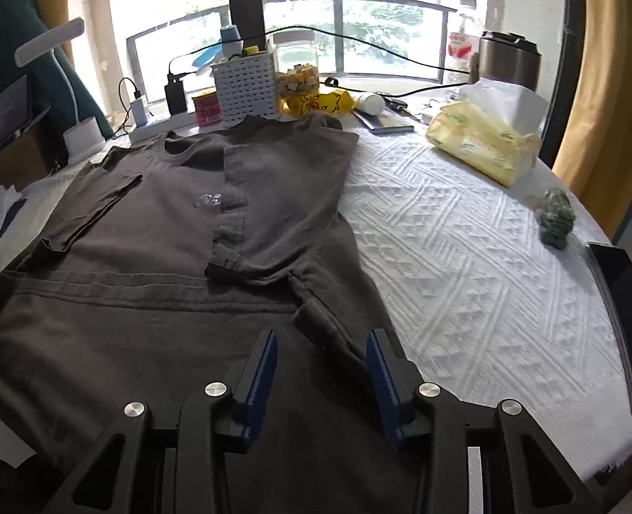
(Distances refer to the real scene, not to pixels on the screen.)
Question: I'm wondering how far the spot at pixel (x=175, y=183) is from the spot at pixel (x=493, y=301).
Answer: Around 0.321 metres.

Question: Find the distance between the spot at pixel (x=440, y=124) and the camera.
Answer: Around 0.276 metres.

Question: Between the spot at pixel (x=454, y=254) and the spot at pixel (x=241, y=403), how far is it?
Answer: Around 0.171 metres.

